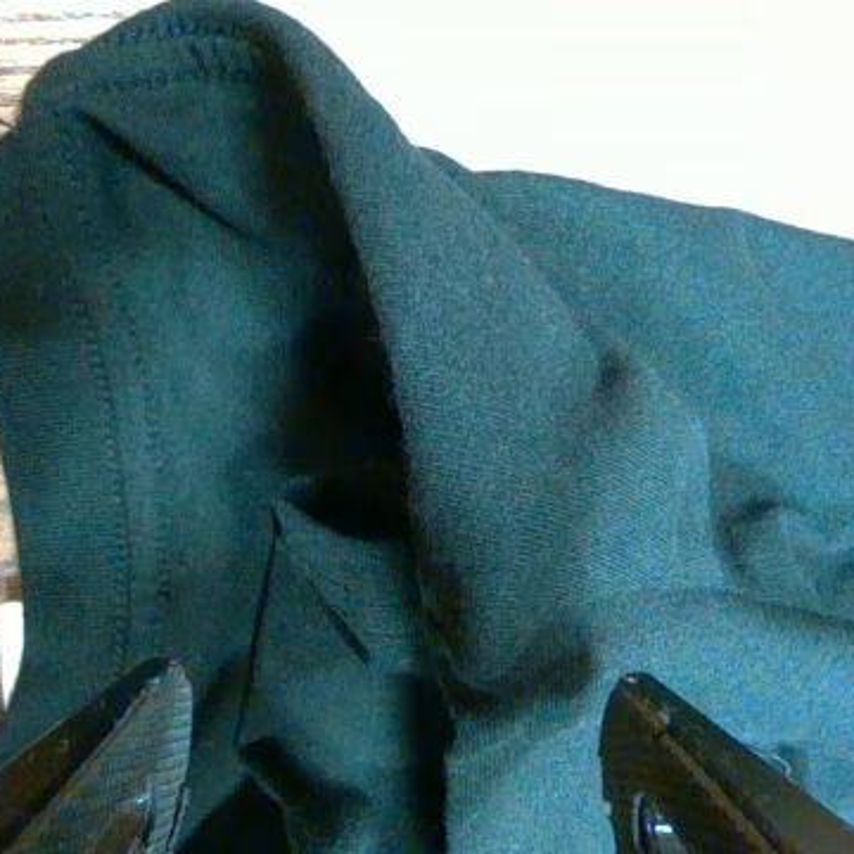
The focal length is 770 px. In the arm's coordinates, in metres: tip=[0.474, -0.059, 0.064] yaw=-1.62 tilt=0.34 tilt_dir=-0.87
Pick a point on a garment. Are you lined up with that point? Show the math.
Garment: pixel (478, 440)
Going straight down, the gripper lands at: (329, 548)
Gap right in the image ≈ 0.022 m
Gap up in the image ≈ 0.024 m
Image right, in the arm's axes = (cos(yaw), sin(yaw)) = (cos(-1.62), sin(-1.62)) = (-0.049, -0.999)
Image up, in the arm's axes = (-sin(yaw), cos(yaw)) = (0.999, -0.049)
Move = gap right × image right + gap up × image up = 0.022 × (-0.049, -0.999) + 0.024 × (0.999, -0.049) = (0.023, -0.023) m
Target = tip + move = (0.474, -0.059) + (0.023, -0.023) = (0.497, -0.082) m
Distance to move = √(0.023² + (-0.023)²) = 0.033 m
Lined up (within 0.02 m)? 0.033 ≥ 0.02, so no
